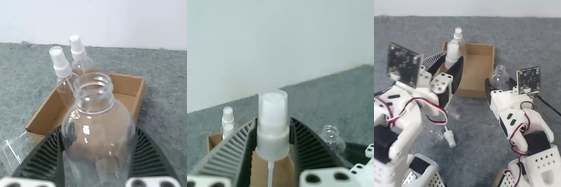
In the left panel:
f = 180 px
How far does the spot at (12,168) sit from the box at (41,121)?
About 85 mm.
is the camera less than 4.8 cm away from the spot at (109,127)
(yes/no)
no
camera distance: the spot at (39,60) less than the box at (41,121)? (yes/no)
no
